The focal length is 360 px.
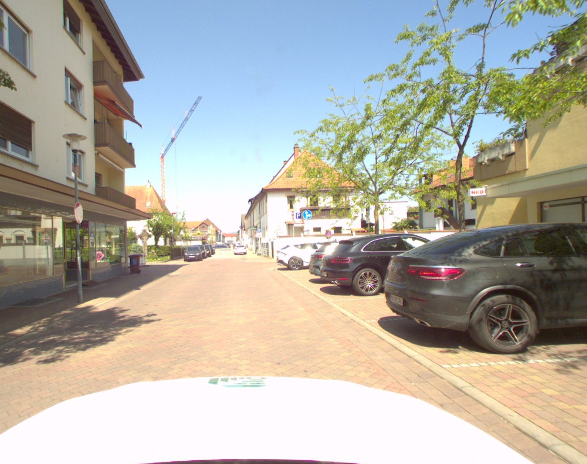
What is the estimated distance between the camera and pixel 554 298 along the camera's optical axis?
5.10m

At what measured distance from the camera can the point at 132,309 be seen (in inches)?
323

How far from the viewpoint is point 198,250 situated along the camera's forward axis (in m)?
33.8

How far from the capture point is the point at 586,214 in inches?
630

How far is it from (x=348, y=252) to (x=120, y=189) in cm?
1506

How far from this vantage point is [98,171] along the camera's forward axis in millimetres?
18182

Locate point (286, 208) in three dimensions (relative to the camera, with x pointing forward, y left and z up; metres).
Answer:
(35.99, 1.05, 2.32)

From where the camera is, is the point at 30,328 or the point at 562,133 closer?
the point at 30,328

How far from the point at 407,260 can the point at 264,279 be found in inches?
413

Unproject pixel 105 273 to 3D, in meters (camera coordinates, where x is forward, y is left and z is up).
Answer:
(15.86, 9.04, -1.95)

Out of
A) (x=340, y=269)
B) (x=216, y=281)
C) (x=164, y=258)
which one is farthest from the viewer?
(x=164, y=258)

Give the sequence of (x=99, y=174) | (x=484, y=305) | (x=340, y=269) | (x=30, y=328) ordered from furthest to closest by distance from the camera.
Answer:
(x=99, y=174) → (x=340, y=269) → (x=30, y=328) → (x=484, y=305)

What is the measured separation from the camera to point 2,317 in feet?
22.9

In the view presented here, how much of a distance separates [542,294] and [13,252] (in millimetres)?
14544

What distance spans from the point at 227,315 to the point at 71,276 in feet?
34.3

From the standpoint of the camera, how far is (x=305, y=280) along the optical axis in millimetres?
14360

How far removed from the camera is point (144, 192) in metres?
68.8

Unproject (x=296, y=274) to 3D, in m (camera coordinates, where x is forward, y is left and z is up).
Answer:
(17.17, 0.02, -1.98)

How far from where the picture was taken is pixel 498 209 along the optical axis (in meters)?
20.4

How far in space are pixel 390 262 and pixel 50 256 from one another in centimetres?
1098

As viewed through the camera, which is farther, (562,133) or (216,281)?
(562,133)

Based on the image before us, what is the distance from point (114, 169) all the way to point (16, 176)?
1345 cm
